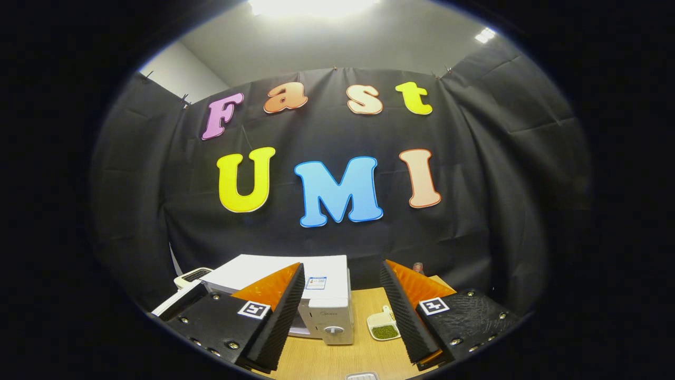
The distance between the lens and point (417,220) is 644 mm.
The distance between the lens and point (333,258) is 496 mm.
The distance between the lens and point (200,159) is 627 mm.
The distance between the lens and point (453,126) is 650 mm.
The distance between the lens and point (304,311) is 257 mm.
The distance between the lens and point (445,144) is 662 mm.
